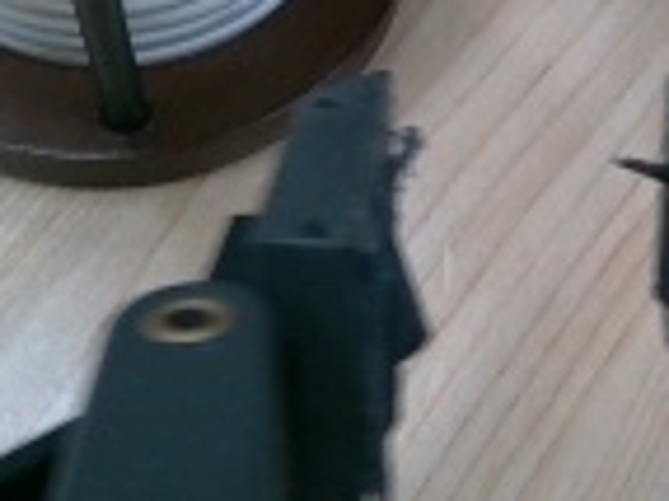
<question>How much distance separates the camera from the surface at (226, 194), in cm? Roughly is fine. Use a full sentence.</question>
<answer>The surface at (226, 194) lies at roughly 18 centimetres from the camera.</answer>
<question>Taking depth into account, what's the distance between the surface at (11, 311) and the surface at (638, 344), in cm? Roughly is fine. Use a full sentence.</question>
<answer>Taking depth into account, the surface at (11, 311) and the surface at (638, 344) are 10 centimetres apart.</answer>
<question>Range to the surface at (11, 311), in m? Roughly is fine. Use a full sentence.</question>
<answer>The camera sees the surface at (11, 311) at a depth of 0.17 metres.</answer>
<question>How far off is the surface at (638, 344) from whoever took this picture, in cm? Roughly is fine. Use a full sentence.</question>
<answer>The estimated depth of the surface at (638, 344) from the camera is 17 centimetres.</answer>
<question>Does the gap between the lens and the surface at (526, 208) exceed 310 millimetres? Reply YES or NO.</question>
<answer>NO</answer>
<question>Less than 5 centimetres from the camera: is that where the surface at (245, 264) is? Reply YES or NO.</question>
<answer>NO</answer>
